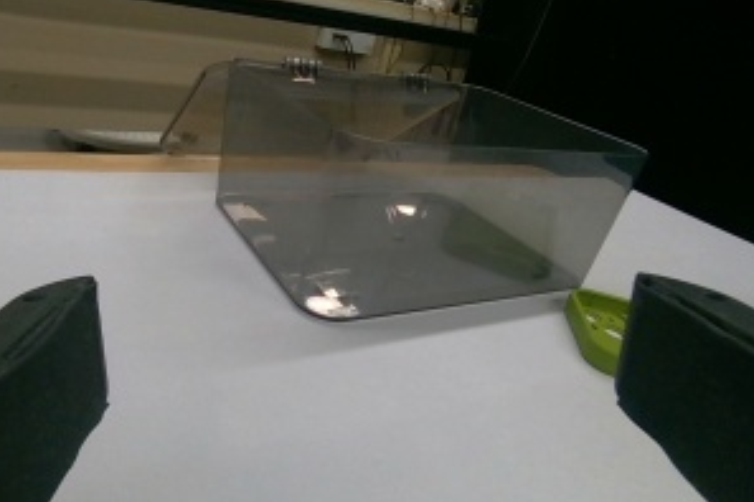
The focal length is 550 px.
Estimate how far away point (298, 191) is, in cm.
27.7
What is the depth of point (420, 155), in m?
0.252
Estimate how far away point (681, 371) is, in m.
0.076
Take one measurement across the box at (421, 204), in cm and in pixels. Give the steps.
Real size ~ 25.5 cm
Edges: (219, 175), (608, 231)
Apparent size = sqrt((608 - 219)**2 + (231 - 175)**2) = 393 px
